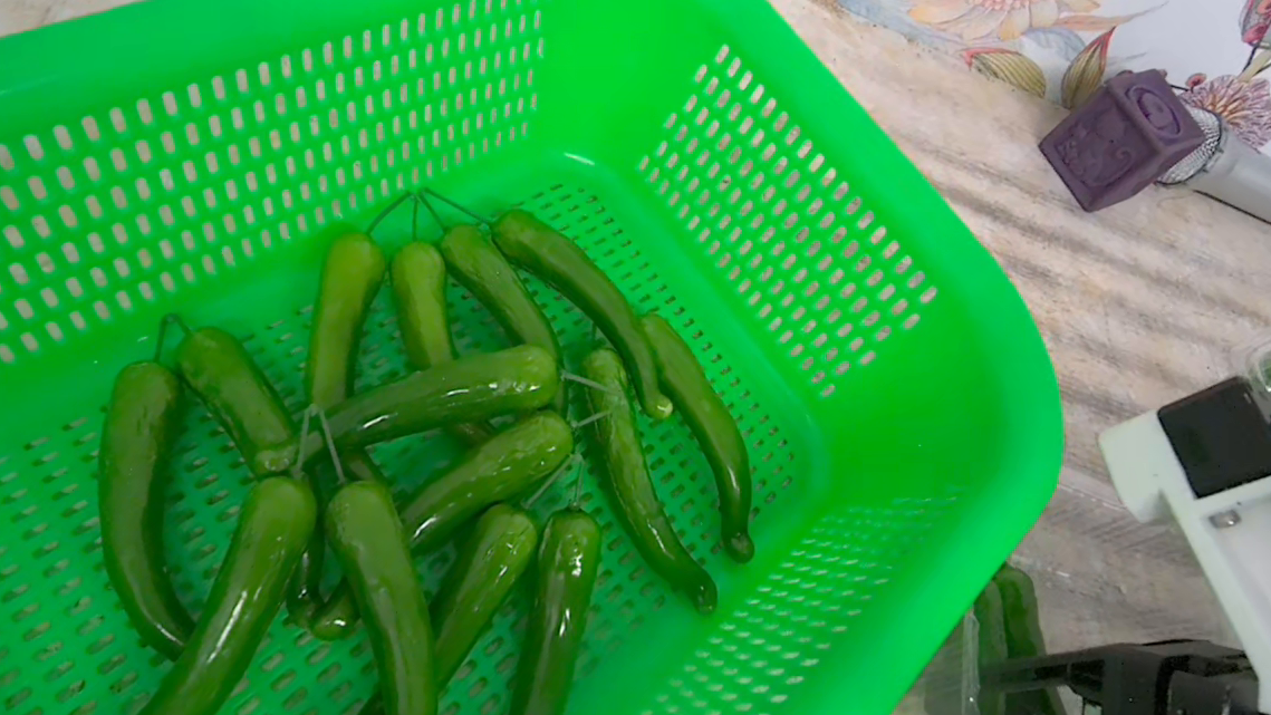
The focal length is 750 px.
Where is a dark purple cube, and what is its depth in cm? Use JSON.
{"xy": [1122, 141], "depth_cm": 45.4}
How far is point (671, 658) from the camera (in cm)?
27.0
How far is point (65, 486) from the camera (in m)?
0.240
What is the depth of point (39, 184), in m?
0.208
